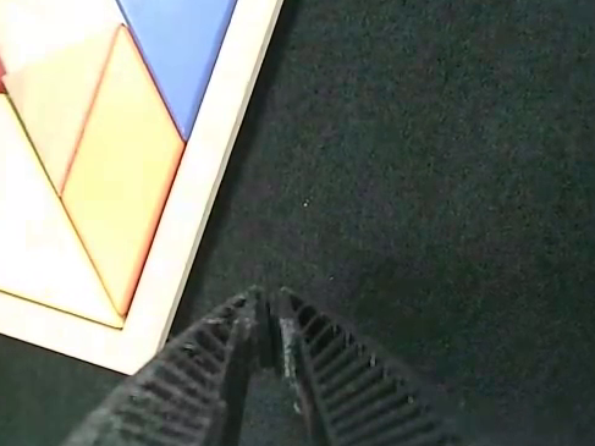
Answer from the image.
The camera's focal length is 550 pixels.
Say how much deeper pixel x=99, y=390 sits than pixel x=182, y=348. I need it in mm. by 44mm
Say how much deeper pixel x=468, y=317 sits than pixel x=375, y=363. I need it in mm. by 50mm
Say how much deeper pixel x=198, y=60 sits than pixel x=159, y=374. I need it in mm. by 53mm
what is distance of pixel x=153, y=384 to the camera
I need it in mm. 100mm from the camera.
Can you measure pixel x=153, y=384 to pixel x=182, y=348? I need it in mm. I get 11mm.
